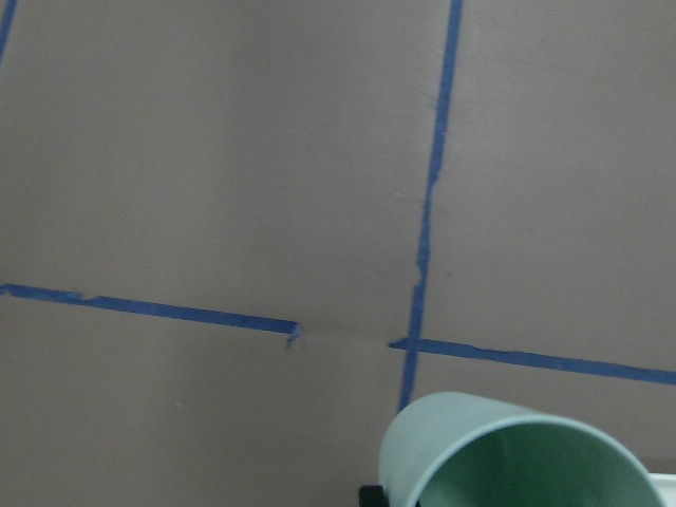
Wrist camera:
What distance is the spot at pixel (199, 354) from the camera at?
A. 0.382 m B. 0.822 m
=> A.
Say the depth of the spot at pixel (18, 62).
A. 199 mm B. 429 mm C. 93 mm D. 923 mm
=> B.
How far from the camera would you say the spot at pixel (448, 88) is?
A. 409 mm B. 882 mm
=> A.
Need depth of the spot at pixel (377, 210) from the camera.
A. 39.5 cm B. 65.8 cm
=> A.
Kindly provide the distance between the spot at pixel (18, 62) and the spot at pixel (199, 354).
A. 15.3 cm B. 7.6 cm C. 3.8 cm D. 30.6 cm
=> D.
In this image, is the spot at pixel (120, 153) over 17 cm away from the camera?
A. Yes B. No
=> A.
